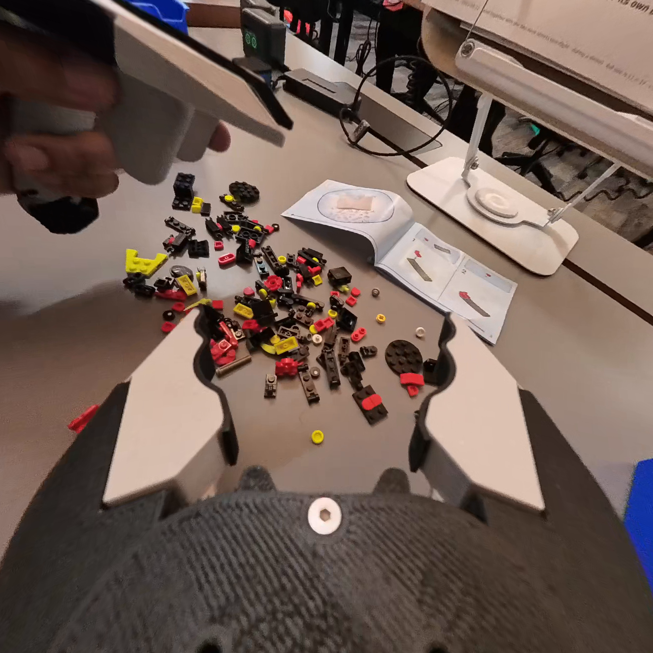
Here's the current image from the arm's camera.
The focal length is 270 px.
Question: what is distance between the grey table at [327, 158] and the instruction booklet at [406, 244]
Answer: About 7.2 inches apart.

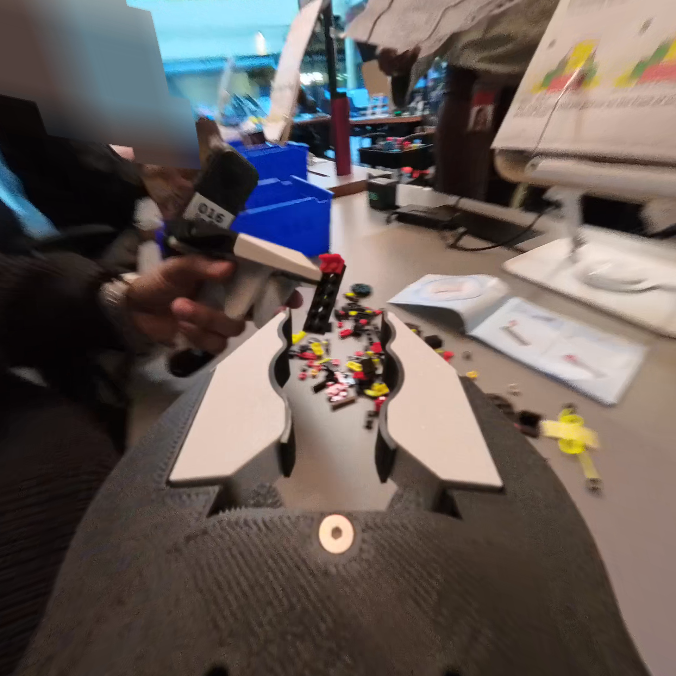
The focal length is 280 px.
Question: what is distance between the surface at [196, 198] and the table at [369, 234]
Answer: About 15.8 inches apart.

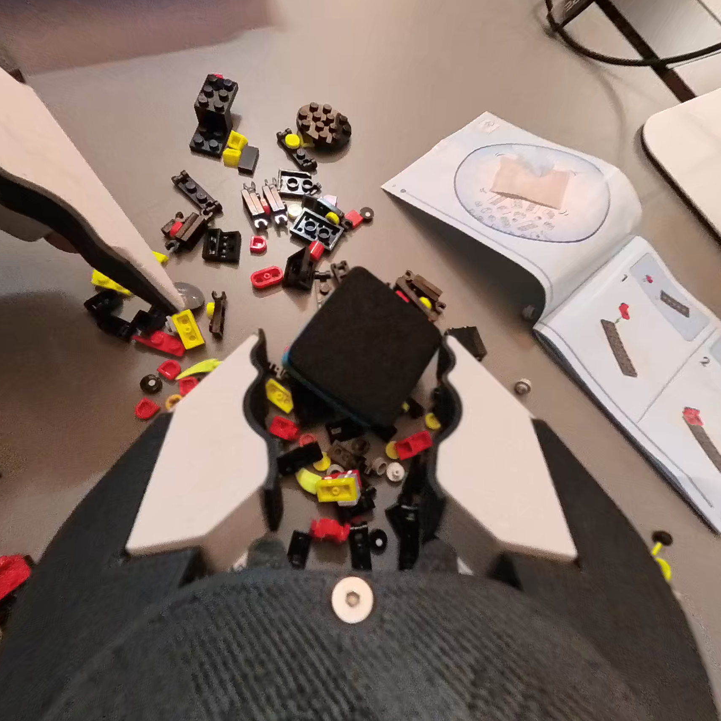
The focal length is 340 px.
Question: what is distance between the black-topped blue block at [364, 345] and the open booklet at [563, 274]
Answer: About 4.4 inches apart.

